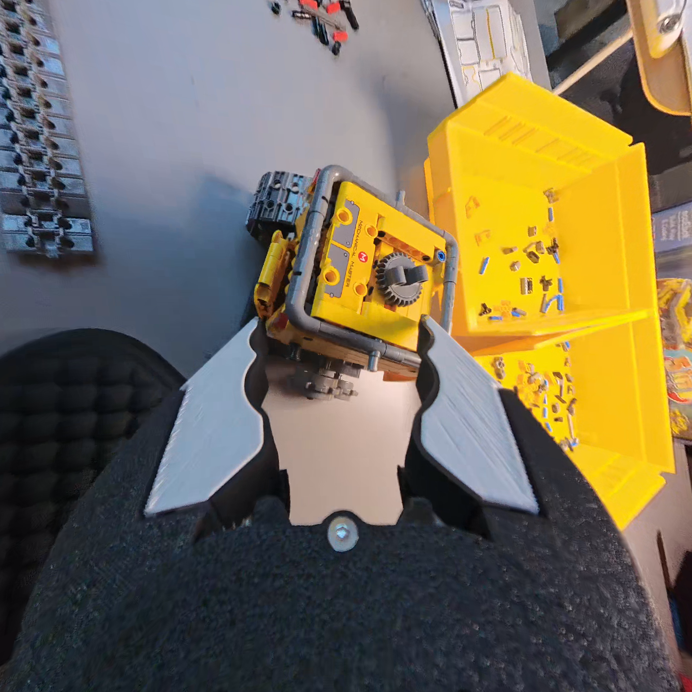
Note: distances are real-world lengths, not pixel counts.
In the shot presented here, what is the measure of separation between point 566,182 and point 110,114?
0.529 metres

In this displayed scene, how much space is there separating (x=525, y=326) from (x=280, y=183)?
0.791 ft

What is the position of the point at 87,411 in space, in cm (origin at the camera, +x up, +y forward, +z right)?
(-3.8, 16.6, -14.8)

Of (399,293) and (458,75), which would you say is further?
(458,75)

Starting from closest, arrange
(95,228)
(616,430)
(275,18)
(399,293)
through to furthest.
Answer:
(399,293) < (95,228) < (275,18) < (616,430)

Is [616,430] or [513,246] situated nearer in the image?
[513,246]

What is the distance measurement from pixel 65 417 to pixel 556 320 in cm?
41.2

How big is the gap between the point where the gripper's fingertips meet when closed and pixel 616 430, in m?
0.489

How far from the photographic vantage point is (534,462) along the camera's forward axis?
68 millimetres

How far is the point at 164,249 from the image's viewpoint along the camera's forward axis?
0.204 m

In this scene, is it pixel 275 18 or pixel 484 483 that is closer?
pixel 484 483

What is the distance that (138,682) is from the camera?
3.7cm

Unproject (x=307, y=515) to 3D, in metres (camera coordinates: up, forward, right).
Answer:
(-0.145, 0.247, -0.033)

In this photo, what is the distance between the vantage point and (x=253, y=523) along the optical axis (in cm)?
6.1

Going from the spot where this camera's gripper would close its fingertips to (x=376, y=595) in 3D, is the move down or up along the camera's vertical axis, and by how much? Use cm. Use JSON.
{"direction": "down", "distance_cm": 5.3}

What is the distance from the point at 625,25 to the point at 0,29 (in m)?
3.854

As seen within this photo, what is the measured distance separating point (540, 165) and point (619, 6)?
1.840 metres

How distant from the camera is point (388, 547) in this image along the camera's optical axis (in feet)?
0.163

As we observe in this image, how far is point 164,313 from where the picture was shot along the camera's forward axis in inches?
7.97

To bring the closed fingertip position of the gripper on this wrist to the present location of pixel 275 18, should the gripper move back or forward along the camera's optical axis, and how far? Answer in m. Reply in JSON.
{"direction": "forward", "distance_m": 0.095}

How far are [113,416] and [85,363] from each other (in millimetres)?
34

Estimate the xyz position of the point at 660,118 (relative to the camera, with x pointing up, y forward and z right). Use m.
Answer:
(1.078, 1.376, 1.490)

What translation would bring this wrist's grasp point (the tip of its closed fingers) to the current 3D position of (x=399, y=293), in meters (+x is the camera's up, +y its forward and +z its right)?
(0.013, 0.001, 0.028)

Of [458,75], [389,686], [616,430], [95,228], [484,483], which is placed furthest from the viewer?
[616,430]

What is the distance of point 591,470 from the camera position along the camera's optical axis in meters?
0.389

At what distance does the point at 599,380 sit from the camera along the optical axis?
42.4 cm

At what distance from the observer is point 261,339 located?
118mm
